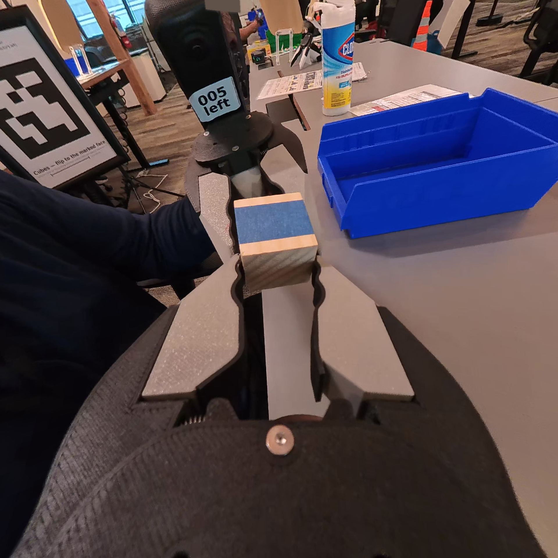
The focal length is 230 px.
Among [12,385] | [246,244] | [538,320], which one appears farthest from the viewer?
[538,320]

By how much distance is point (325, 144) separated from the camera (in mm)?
440

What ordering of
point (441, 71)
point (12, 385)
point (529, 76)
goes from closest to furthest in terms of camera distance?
1. point (12, 385)
2. point (441, 71)
3. point (529, 76)

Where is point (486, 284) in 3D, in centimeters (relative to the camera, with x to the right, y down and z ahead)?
(25.2, 0.7, 28.4)

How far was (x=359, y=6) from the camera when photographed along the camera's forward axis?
4478 mm

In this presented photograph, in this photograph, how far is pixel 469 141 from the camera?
17.32 inches

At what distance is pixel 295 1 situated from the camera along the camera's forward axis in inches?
47.94

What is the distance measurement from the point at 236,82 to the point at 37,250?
28.7 centimetres

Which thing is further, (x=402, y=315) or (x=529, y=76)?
(x=529, y=76)

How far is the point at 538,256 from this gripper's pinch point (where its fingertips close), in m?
0.357

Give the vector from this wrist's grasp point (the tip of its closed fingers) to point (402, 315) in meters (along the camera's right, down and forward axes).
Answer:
(0.147, 0.057, 0.126)

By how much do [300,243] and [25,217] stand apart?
1.174 ft

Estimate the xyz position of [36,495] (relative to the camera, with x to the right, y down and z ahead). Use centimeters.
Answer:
(-19.9, 17.8, 19.2)

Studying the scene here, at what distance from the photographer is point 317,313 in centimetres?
9.3

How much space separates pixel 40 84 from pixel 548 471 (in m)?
1.008

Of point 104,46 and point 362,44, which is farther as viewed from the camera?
point 104,46

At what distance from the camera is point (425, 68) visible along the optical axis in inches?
33.31

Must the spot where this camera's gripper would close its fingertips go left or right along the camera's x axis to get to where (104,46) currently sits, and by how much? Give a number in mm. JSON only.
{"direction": "left", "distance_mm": 3023}

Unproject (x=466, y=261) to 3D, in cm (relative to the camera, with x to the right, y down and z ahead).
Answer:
(24.8, -2.2, 30.9)

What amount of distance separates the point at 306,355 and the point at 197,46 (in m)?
0.280

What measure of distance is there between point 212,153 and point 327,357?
0.193 meters

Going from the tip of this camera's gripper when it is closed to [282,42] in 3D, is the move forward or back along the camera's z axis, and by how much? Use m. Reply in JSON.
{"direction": "forward", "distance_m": 1.322}

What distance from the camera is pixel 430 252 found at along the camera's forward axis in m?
0.328

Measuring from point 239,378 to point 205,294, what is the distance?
0.132ft

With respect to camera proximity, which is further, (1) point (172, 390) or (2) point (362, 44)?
(2) point (362, 44)

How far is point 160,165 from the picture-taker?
275.1cm

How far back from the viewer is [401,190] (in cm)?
29.6
